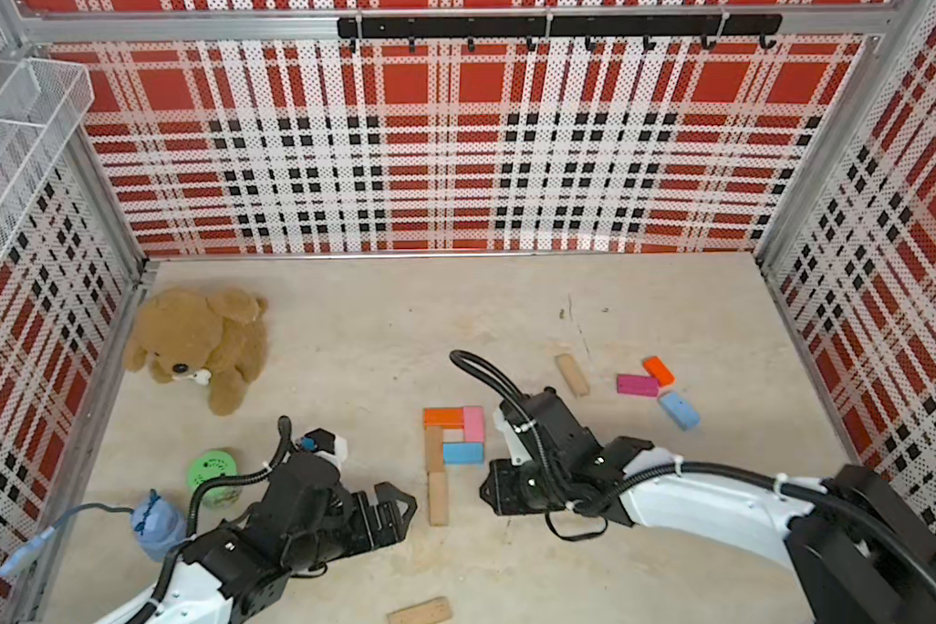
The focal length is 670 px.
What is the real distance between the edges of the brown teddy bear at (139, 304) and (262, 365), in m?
0.223
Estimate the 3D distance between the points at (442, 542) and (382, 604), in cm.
11.1
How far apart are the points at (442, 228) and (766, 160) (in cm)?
56.3
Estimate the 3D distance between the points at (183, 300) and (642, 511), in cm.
64.2
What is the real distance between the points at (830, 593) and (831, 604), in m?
0.011
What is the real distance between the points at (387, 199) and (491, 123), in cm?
23.5
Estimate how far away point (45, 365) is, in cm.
99.4
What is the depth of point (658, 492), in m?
0.590
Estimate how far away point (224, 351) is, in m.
0.991
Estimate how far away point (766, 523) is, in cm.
49.8
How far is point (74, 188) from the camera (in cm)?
108.4
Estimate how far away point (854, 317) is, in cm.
103.2
